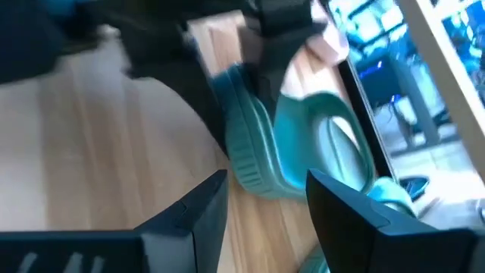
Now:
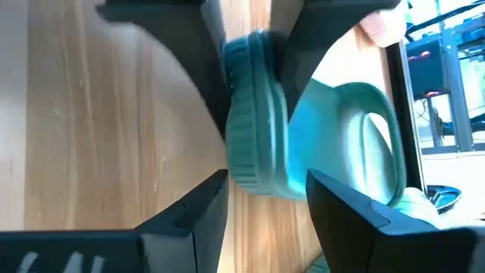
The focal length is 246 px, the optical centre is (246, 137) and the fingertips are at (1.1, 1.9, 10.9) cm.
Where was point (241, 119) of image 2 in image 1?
[236, 131]
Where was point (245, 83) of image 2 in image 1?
[233, 104]
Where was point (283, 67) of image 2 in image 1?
[259, 86]
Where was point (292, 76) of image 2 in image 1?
[268, 92]
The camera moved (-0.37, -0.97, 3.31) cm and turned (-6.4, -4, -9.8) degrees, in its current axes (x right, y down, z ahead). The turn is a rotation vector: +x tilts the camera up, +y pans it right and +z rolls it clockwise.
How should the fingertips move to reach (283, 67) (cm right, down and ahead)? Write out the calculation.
Same point in image 1: (259, 86)
Lens distortion: small
With the camera's turn undone = (259, 86) rotated by (6.4, 4, 9.8) degrees = (288, 61)
Parallax in y = 61 - 67 = -6 px, too small to triangulate
Estimated depth ≈ 9.5 cm
Right of the camera = (x - centre x) * depth / focal length = (283 - 246) * 9.5 / 246 = 1.4 cm
Down from the camera = (y - centre y) * depth / focal length = (67 - 137) * 9.5 / 246 = -2.7 cm
Offset = (right, down, depth) - fingertips = (1.4, -2.7, 9.5) - (1.1, 1.9, 10.9) = (0.3, -4.6, -1.4) cm
Between the fingers? no
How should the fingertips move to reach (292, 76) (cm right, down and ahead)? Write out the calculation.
Same point in image 1: (268, 92)
Lens distortion: small
With the camera's turn undone = (268, 92) rotated by (6.4, 4, 9.8) degrees = (296, 69)
Parallax in y = 69 - 76 = -7 px, too small to triangulate
Estimated depth ≈ 9.9 cm
Right of the camera = (x - centre x) * depth / focal length = (292 - 246) * 9.9 / 246 = 1.9 cm
Down from the camera = (y - centre y) * depth / focal length = (76 - 137) * 9.9 / 246 = -2.5 cm
Offset = (right, down, depth) - fingertips = (1.9, -2.5, 9.9) - (1.1, 1.9, 10.9) = (0.8, -4.4, -1.0) cm
Between the fingers? no
